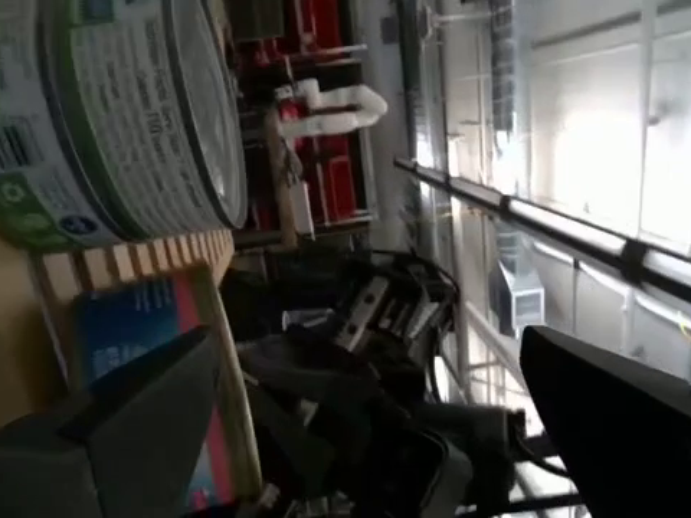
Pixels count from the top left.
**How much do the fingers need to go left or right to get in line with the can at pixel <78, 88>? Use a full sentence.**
The TCP must translate sideways to align with the can at pixel <78, 88>, by 7.1 cm left.

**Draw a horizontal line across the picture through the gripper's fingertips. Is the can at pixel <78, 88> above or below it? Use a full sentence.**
In the picture, the can at pixel <78, 88> is above the gripper's fingertips.

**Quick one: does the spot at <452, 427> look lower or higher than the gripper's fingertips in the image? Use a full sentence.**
The spot at <452, 427> is lower in the image.

